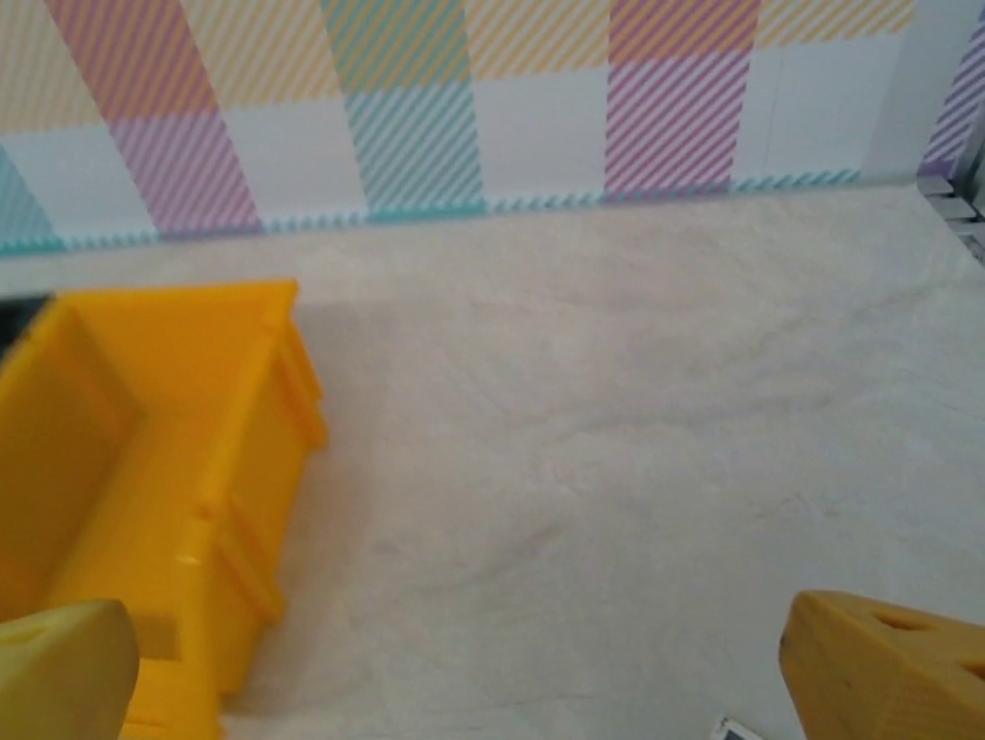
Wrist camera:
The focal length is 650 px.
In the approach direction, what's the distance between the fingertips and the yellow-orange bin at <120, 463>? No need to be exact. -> 21 cm
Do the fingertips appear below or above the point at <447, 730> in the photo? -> above
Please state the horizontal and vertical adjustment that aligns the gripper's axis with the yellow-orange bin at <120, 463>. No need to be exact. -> left 17 cm, then down 11 cm
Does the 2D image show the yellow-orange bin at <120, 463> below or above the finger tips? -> above
